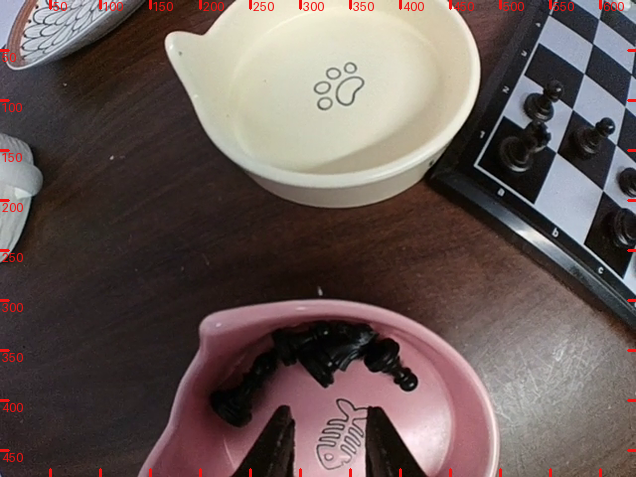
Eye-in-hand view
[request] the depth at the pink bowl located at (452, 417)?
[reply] Around 12.4cm
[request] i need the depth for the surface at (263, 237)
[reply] Around 15.7cm
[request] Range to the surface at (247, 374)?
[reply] Around 13.3cm
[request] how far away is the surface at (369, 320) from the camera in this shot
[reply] Around 11.3cm
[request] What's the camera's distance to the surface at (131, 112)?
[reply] Around 17.6cm
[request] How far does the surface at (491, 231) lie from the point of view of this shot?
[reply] Around 14.5cm
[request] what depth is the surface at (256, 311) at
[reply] Around 10.0cm
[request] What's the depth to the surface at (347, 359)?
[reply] Around 12.8cm
